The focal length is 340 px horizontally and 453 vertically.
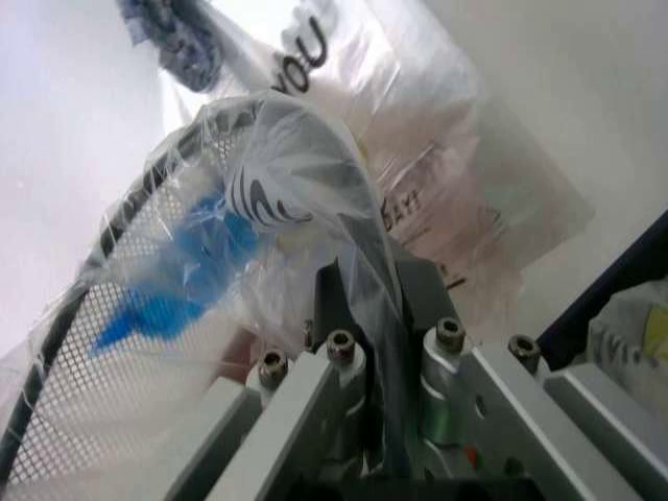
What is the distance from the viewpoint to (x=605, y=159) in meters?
0.36

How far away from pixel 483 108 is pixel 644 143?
243 mm

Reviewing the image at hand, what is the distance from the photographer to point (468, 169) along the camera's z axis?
0.28m

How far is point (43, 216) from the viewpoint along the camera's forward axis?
0.44 meters

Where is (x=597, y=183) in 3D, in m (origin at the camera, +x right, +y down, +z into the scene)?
(0.294, -0.058, 0.371)

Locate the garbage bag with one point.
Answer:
(282, 177)

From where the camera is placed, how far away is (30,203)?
0.44 metres

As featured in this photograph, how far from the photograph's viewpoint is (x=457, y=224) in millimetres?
301

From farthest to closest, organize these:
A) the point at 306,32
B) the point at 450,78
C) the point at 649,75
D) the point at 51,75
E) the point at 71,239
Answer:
the point at 71,239, the point at 51,75, the point at 649,75, the point at 306,32, the point at 450,78

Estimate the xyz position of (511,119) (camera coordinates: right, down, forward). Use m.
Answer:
(0.132, -0.074, 0.247)

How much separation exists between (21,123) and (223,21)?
11.38 inches

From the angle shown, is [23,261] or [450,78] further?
[23,261]

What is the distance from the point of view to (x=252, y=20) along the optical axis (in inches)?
12.35

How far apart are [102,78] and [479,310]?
44.9 centimetres

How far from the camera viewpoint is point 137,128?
394mm

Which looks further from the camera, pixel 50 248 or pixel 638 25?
pixel 50 248

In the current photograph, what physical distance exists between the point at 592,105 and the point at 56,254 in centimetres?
66.9

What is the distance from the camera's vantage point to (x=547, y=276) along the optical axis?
0.41 m
